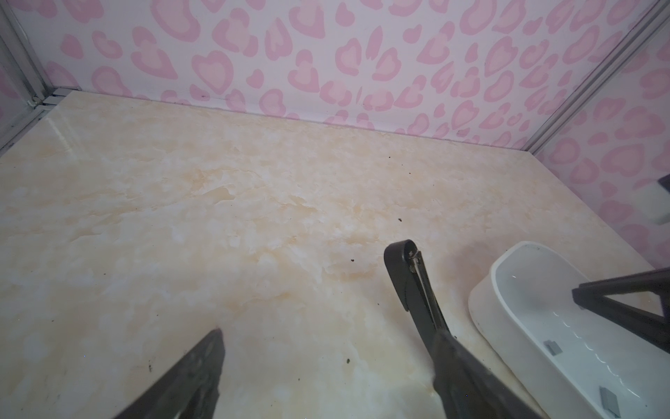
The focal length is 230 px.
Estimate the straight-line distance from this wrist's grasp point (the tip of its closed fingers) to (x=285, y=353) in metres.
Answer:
0.17

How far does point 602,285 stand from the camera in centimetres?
23.1

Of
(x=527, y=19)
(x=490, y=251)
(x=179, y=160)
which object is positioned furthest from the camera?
(x=527, y=19)

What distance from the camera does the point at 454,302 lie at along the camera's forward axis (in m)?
0.32

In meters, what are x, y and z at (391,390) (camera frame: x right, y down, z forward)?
(0.066, 0.171, 0.237)

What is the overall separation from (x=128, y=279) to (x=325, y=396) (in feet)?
0.75

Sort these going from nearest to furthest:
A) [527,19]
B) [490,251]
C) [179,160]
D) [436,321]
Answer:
[436,321] → [179,160] → [490,251] → [527,19]

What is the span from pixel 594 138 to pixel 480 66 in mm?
378

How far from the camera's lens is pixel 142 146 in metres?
0.37

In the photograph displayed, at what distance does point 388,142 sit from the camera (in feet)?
1.80

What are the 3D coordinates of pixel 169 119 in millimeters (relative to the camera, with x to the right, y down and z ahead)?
(-282, -151, 423)

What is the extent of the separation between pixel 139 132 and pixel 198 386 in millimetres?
440

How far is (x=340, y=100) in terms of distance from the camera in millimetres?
542

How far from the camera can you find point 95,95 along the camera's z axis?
1.365ft

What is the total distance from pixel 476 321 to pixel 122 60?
0.69m

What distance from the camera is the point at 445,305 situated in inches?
12.30

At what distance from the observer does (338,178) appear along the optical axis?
42.6 centimetres

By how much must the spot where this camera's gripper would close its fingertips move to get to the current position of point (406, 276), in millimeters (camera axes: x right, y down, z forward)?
(75, 7, 121)

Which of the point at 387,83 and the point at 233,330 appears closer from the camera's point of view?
the point at 233,330

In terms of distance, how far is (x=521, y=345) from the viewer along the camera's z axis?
24.8cm

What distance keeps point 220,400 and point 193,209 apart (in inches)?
8.29

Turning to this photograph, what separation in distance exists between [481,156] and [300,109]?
483 mm

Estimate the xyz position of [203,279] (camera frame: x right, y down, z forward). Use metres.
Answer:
(-0.137, 0.074, 0.262)

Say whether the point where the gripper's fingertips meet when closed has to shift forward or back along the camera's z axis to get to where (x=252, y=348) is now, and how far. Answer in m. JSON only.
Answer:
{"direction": "forward", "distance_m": 0.138}

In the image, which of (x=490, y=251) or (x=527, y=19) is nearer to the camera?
(x=490, y=251)

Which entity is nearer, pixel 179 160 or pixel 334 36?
pixel 179 160

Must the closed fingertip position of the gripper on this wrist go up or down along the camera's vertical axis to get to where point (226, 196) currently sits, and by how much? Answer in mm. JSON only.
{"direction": "up", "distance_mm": 68}
